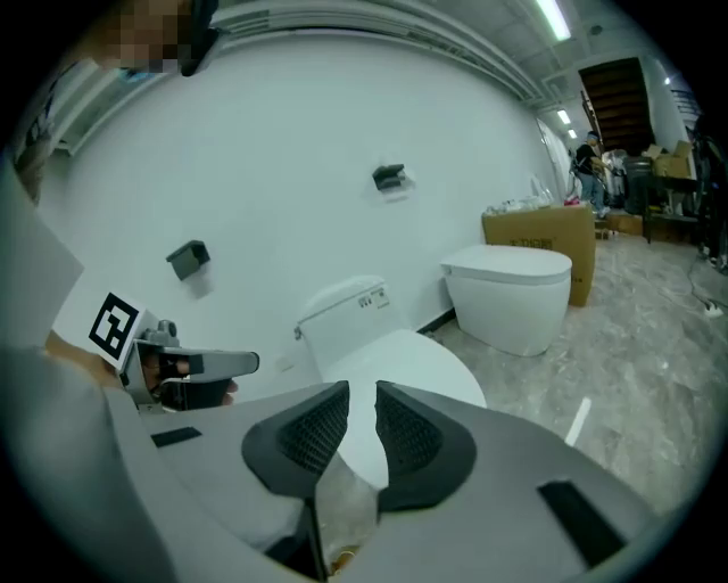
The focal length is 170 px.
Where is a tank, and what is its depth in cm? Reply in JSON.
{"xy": [349, 314], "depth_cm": 62.9}
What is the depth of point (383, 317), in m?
0.65
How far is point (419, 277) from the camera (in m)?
1.08
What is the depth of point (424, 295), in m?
1.12
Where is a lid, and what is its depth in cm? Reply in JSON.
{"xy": [506, 264], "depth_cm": 66.0}
